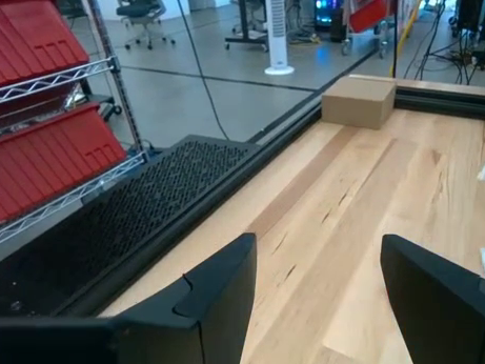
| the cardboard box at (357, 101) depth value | 57cm. |
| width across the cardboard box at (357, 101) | 12cm. |
